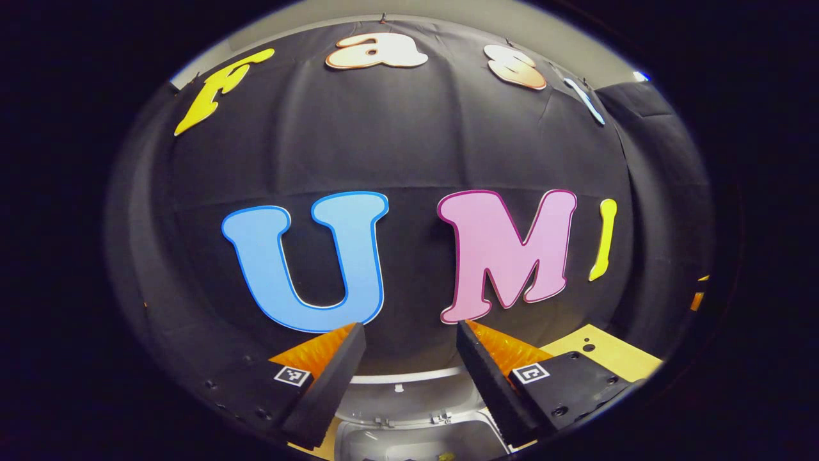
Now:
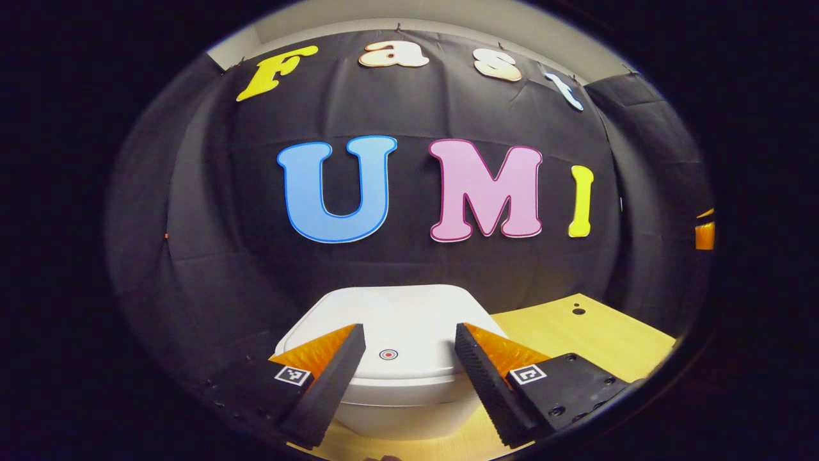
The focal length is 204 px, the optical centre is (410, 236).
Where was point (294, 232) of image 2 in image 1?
[272, 321]
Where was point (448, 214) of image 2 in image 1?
[463, 295]
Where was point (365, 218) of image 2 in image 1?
[355, 308]
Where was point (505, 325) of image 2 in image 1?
hidden
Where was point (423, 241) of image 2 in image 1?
[429, 322]
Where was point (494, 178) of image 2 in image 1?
[523, 241]
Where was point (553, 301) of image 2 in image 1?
[563, 338]
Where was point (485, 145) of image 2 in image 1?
[514, 194]
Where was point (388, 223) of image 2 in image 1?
[385, 310]
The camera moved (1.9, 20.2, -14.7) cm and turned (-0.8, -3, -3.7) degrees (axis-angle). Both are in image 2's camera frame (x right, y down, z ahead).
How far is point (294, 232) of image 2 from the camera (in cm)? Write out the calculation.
Match in image 1: (272, 321)
Lens distortion: too large to triangulate
Estimated depth ≈ 51.3 cm
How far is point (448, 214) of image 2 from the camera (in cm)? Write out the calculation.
Match in image 1: (463, 295)
Lens distortion: too large to triangulate
Estimated depth ≈ 53.8 cm
